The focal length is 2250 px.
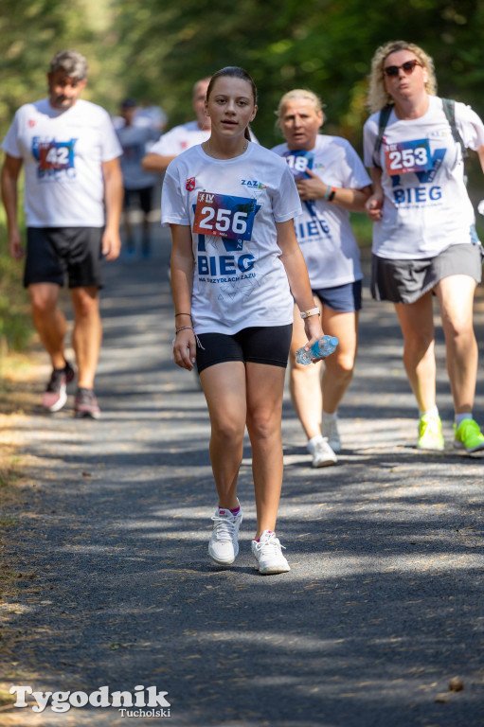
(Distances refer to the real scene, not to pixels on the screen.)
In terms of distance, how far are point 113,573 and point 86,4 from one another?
7023cm

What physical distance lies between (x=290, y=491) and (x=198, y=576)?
293 centimetres

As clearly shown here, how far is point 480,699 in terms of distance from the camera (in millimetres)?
6605

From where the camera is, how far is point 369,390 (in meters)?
18.2

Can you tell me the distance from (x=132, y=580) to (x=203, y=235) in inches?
58.5

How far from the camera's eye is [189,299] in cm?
941

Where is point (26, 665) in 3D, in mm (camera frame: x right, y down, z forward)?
(-715, 1007, 7500)

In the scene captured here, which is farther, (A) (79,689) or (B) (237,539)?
(B) (237,539)

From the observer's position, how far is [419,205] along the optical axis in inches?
515

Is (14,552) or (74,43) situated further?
(74,43)

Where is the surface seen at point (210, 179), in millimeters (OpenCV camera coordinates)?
(-128, -755, 9242)

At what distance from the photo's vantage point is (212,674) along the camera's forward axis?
23.9ft

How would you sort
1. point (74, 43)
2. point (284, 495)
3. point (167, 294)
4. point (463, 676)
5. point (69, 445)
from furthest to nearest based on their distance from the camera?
1. point (74, 43)
2. point (167, 294)
3. point (69, 445)
4. point (284, 495)
5. point (463, 676)

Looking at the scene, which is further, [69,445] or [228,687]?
[69,445]

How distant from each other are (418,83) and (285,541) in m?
3.49

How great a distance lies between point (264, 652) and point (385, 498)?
13.3 feet

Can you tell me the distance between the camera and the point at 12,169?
17156 millimetres

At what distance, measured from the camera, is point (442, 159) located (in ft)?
42.1

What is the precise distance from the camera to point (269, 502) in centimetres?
955

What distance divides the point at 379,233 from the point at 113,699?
6.88m

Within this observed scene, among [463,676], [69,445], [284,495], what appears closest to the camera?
[463,676]

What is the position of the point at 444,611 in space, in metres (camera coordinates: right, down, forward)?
(0.73, 0.89, 8.09)

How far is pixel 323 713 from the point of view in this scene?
661 centimetres
